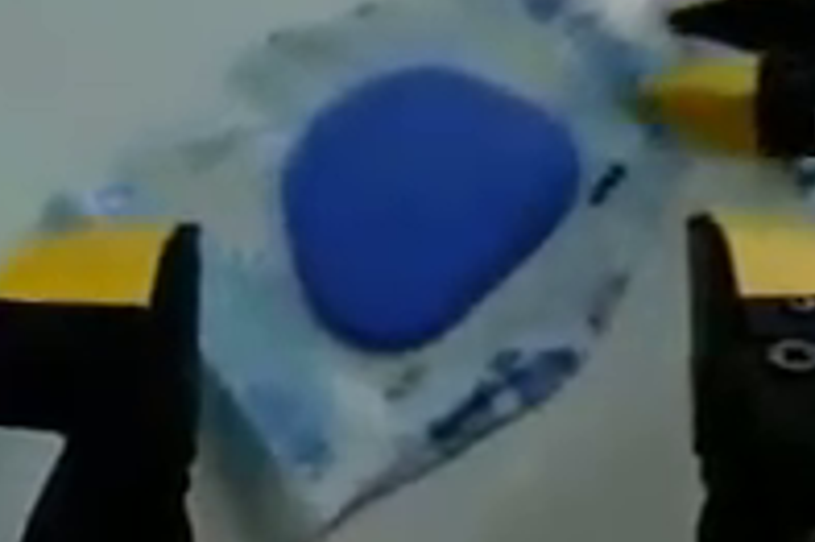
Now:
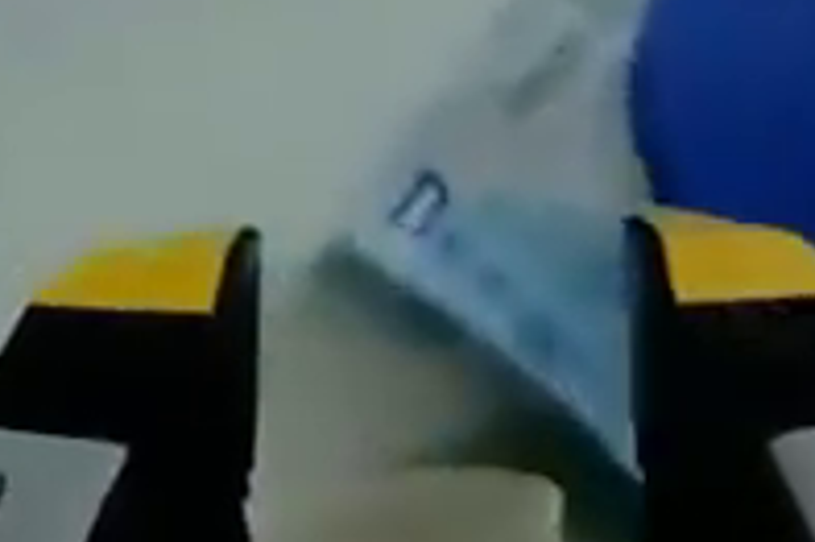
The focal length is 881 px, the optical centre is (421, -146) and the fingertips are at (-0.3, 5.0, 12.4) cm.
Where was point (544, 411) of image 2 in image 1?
[243, 447]
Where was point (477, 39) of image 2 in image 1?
[168, 118]
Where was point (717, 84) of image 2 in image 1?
[353, 184]
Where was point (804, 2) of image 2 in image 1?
[435, 146]
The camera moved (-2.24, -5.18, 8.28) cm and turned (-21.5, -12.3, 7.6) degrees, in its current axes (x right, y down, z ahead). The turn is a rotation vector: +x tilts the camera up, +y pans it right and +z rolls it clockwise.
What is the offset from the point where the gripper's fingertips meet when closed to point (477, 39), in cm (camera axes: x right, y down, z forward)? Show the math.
Match in image 1: (168, 118)
Lens distortion: too large to triangulate
Estimated depth ≈ 18.8 cm
Right of the camera = (x − centre x) × depth / focal length = (477 − 421) × 18.8 / 881 = 1.2 cm
Down from the camera = (y − centre y) × depth / focal length = (39 − (-146)) × 18.8 / 881 = 3.9 cm
From the fingertips = (right, down, depth) − fingertips = (1.2, 3.9, 18.8) − (-0.3, 5.0, 12.4) = (1.5, -1.1, 6.4) cm
Would closing now pinch that exact spot? no
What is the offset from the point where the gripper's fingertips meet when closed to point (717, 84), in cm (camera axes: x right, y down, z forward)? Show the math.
Match in image 1: (353, 184)
Lens distortion: large, but it mostly cancels out here
Corrected for the turn = (353, 184) rotated by (21.5, 12.3, -7.6) degrees = (564, -166)
Disparity in y = -166 − 84 = -250 px
Pixels from centre = -166 − (-146) = -20 px
Depth = (focal length × move down − pixels from centre × move ahead) / disparity = (881 × (-5.18) − (-20) × 8.28) / (-250) = (-4563.58 − (-165.6)) / (-250) = -4397.98 / (-250) = 17.6 cm
Right of the camera ≈ 6.3 cm
Down from the camera ≈ 4.9 cm
From the fingertips = (right, down, depth) − fingertips = (6.3, 4.9, 17.6) − (-0.3, 5.0, 12.4) = (6.6, -0.1, 5.2) cm
Would closing now pinch that exact spot? no
